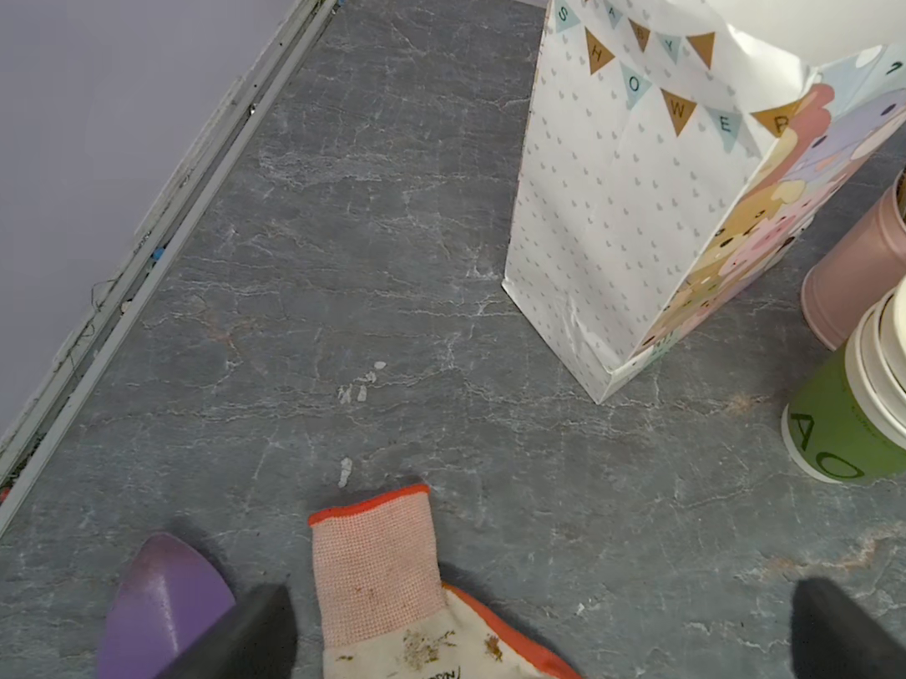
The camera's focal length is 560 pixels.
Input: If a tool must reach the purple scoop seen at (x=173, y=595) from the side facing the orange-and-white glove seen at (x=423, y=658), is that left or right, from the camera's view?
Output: right
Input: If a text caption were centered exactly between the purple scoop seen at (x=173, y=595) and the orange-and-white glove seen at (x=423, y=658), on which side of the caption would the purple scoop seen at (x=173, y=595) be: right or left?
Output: left
